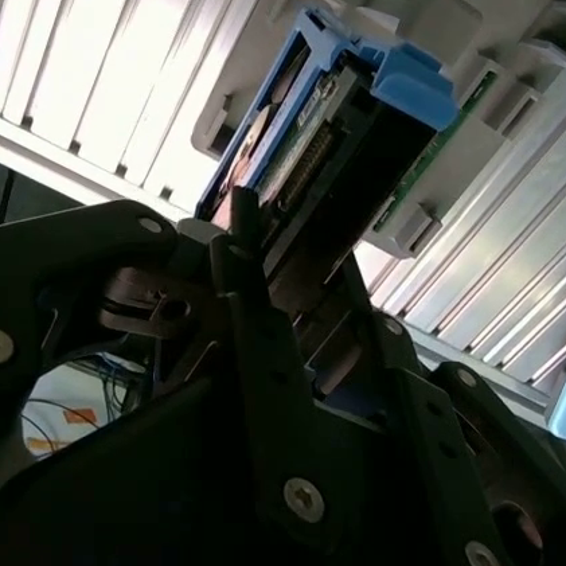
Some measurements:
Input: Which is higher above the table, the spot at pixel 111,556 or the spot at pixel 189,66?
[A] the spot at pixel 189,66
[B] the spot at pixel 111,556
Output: [B]
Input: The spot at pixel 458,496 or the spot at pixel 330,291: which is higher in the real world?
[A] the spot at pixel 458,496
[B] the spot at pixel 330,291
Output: [A]
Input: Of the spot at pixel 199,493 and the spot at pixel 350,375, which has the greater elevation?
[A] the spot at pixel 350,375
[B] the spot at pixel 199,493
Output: [B]
